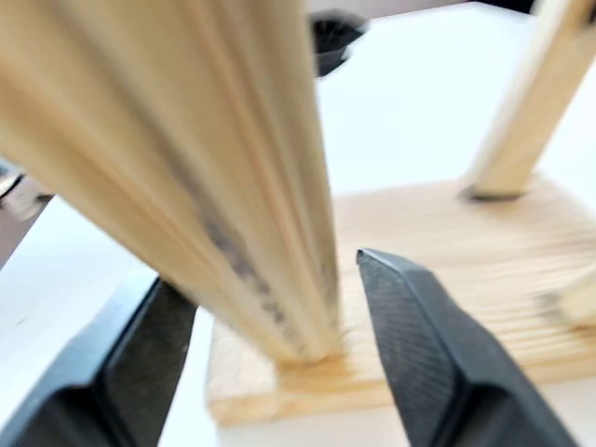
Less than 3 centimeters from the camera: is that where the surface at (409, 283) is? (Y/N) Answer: N.
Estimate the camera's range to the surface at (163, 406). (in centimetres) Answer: 6.8
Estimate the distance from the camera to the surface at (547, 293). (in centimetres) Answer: 14.1
